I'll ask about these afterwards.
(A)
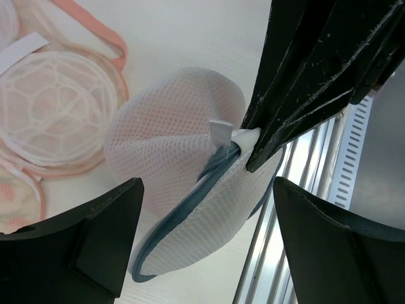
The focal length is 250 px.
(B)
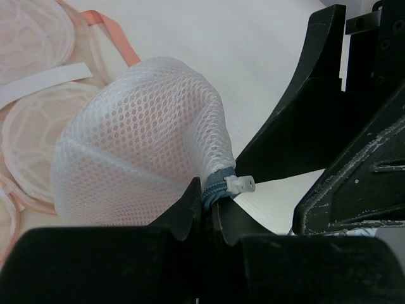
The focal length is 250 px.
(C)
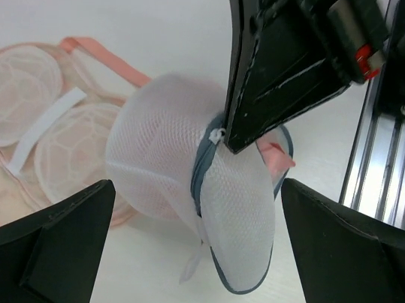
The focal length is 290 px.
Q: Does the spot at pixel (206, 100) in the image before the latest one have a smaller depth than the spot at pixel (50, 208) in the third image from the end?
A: yes
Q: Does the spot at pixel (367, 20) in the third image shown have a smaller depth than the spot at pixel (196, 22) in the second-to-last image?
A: yes
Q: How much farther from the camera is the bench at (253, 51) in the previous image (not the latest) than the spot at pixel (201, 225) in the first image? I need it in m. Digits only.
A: 0.28
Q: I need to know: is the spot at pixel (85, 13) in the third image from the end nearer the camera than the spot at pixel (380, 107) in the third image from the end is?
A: yes
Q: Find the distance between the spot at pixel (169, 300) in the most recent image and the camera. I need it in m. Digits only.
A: 0.34
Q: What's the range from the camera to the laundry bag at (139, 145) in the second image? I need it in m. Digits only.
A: 0.15
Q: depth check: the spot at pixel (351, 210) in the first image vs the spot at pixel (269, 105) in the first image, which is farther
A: spot at pixel (351, 210) in the first image
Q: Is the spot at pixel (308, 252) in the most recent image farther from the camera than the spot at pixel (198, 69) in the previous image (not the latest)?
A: no
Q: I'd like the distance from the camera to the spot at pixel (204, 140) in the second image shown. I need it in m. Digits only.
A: 0.13
